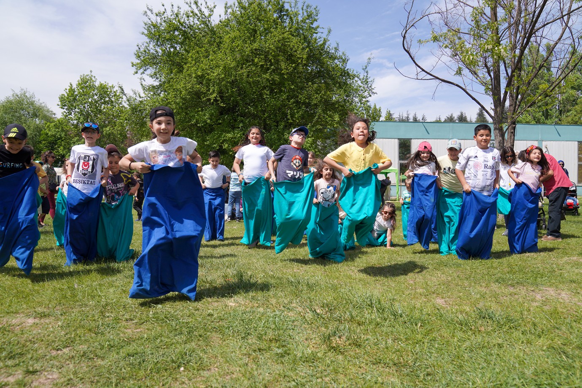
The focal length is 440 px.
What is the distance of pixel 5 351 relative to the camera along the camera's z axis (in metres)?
3.17

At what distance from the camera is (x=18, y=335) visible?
3.53 meters

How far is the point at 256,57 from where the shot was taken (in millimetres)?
22422

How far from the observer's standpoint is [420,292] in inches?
194

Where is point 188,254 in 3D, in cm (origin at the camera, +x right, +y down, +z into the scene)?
(-109, 65, 470)

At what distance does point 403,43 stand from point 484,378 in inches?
450

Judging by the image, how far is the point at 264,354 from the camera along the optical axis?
10.6ft

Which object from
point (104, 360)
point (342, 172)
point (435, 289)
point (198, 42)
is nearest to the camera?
point (104, 360)

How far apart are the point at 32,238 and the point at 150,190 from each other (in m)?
2.17

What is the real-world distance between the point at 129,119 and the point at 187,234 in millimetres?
24763

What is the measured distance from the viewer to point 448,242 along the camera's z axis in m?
8.08

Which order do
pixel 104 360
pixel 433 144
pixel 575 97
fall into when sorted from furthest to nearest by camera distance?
pixel 575 97, pixel 433 144, pixel 104 360

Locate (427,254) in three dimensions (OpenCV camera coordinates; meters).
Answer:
(2.45, 1.10, 7.92)

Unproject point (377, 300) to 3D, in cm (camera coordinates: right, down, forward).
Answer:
(85, 106, 435)

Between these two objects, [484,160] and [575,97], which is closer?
[484,160]

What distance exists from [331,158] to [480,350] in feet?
11.6

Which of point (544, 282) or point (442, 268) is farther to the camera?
point (442, 268)

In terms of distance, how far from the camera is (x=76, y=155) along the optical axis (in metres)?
6.70

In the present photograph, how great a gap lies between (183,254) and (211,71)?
1956cm

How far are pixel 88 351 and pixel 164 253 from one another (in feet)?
4.83

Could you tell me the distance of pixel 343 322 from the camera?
12.6ft

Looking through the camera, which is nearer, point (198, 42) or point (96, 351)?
point (96, 351)

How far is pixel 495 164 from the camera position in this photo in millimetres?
7281
